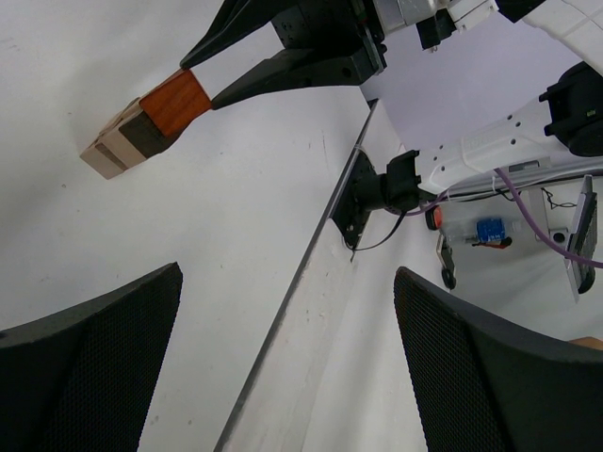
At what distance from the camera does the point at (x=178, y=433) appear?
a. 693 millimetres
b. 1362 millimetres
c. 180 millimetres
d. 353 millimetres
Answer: d
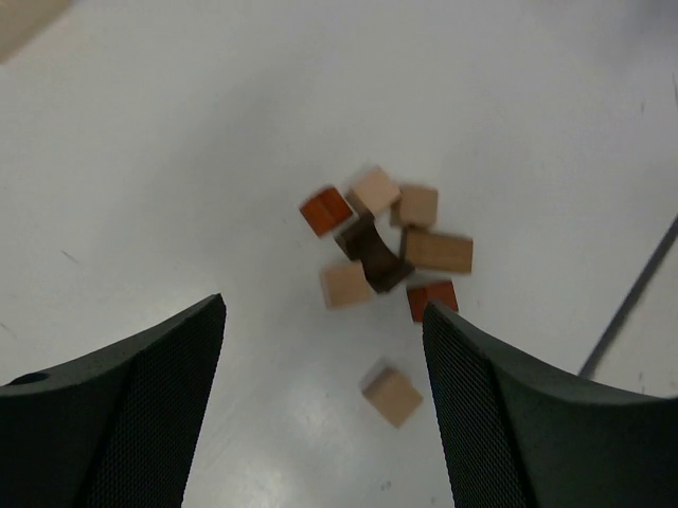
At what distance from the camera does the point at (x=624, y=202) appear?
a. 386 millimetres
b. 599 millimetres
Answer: a
